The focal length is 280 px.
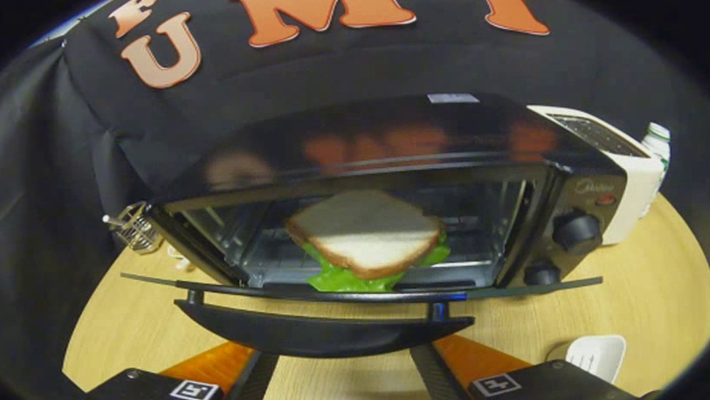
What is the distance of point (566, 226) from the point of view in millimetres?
145

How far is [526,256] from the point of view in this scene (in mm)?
180

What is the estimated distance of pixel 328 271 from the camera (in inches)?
9.62

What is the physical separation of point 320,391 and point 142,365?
278mm

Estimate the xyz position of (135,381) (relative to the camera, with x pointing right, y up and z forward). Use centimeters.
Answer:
(-7.9, -7.1, 5.6)

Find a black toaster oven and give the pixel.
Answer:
(385, 146)

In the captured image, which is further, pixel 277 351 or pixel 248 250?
pixel 248 250

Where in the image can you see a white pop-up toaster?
[633,187]

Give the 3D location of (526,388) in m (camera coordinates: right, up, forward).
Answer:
(0.060, -0.069, 0.060)

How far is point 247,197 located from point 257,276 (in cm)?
16.9

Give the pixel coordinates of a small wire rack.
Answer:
(135, 228)

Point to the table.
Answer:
(652, 292)

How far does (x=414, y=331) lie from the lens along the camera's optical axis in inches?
3.65

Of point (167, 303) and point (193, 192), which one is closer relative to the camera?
point (193, 192)

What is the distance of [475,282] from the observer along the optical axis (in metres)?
0.25

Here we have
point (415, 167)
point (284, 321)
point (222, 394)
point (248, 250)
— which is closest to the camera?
point (222, 394)

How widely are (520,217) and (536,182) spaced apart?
0.04 meters

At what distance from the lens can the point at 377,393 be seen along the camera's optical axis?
19.8cm

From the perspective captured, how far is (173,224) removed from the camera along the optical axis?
0.20 meters

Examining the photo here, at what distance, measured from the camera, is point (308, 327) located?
3.77 inches

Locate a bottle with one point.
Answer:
(657, 141)

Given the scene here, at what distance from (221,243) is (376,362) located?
205 millimetres
